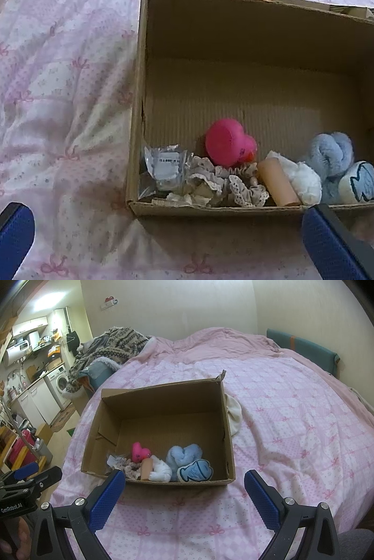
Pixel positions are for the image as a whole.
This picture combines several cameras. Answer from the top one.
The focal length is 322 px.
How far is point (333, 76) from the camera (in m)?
0.413
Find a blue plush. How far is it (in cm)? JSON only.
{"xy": [331, 155], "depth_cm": 32.5}
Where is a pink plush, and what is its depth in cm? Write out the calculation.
Location: (227, 142)
Opposite edges: (224, 118), (235, 167)
Size in the image = sqrt((235 - 224)^2 + (167 - 118)^2) = 50 px
Physical size ≈ 5.4 cm
Depth = focal length * physical size / size in the image = 322 * 5.4 / 50 = 34.8 cm
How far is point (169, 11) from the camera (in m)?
0.333
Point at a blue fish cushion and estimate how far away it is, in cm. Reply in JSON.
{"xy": [360, 181], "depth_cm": 30.4}
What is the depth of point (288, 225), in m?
0.308
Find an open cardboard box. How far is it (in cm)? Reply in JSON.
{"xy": [276, 33], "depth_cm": 34.8}
